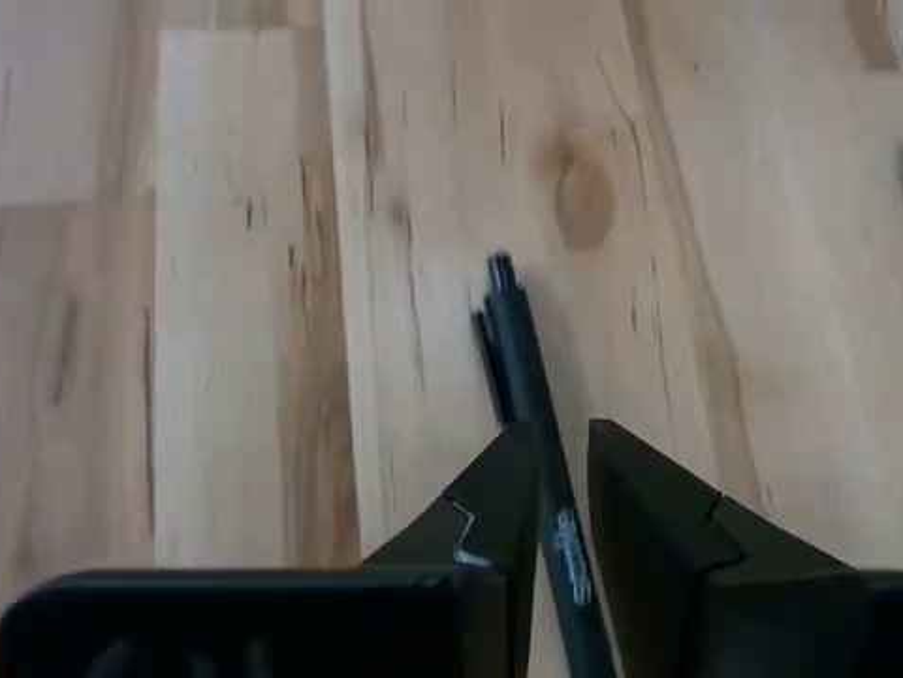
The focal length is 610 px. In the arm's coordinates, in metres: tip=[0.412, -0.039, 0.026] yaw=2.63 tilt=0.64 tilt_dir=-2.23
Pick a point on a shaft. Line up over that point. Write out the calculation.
Shaft: at (554, 507)
Where the gripper would land: (545, 467)
Error right in the picture ≈ 0.002 m
Error up in the picture ≈ -0.009 m
Picture right, in the arm's axes = (cos(yaw), sin(yaw)) = (cos(2.63), sin(2.63)) = (-0.872, 0.490)
Picture up, in the arm's axes = (-sin(yaw), cos(yaw)) = (-0.490, -0.872)
Move = error right * picture right + error up * picture up = 0.002 * (-0.872, 0.490) + (-0.009) * (-0.490, -0.872) = (0.003, 0.009) m
Goal = tip + move = (0.412, -0.039) + (0.003, 0.009) = (0.415, -0.030) m
Length of the move = sqrt(0.003^2 + 0.009^2) = 0.009 m
Already lined up (within 0.02 m)? 0.009 < 0.02, so yes
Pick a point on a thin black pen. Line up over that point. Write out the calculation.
Thin black pen: at (523, 358)
Where the gripper would land: (545, 467)
Error right in the picture ≈ -0.005 m
Error up in the picture ≈ 0.026 m
Picture right, in the arm's axes = (cos(yaw), sin(yaw)) = (cos(2.63), sin(2.63)) = (-0.872, 0.490)
Picture up, in the arm's axes = (-sin(yaw), cos(yaw)) = (-0.490, -0.872)
Move = error right * picture right + error up * picture up = -0.005 * (-0.872, 0.490) + 0.026 * (-0.490, -0.872) = (-0.008, -0.025) m
Goal = tip + move = (0.412, -0.039) + (-0.008, -0.025) = (0.404, -0.064) m
Length of the move = sqrt((-0.008)^2 + (-0.025)^2) = 0.026 m
Already lined up (within 0.02 m)? 0.026 >= 0.02, so no
